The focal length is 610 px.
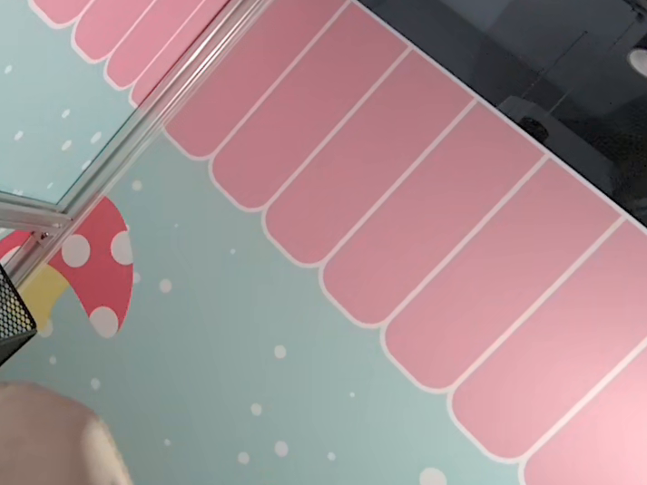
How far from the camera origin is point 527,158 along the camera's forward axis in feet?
2.93

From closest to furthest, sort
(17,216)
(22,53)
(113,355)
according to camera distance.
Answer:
(22,53) → (17,216) → (113,355)

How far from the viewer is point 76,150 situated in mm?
793

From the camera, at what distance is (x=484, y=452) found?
874 millimetres

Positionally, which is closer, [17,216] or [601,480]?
[17,216]

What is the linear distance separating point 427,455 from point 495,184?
33.2 cm

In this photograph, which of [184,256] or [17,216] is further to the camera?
[184,256]

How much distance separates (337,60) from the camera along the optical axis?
2.938ft

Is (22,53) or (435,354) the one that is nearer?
(22,53)

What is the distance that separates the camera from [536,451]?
875 millimetres

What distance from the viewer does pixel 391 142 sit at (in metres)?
0.89

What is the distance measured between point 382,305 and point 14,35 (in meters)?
0.57

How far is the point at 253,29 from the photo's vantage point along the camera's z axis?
0.90m

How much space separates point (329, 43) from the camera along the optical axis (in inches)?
35.31

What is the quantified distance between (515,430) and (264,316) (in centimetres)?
31.7

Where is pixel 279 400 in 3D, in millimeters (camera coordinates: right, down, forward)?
(-67, 199, 869)

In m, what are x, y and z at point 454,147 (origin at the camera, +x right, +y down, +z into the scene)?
(0.153, -0.119, 0.891)

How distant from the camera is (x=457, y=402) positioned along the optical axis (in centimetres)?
87.5

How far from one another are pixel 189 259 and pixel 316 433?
0.27 m

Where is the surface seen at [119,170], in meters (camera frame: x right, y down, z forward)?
(-0.302, -0.100, 0.876)

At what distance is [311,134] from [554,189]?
29.5 centimetres

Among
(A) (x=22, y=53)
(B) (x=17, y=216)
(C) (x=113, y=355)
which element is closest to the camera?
(A) (x=22, y=53)

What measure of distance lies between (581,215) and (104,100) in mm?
602
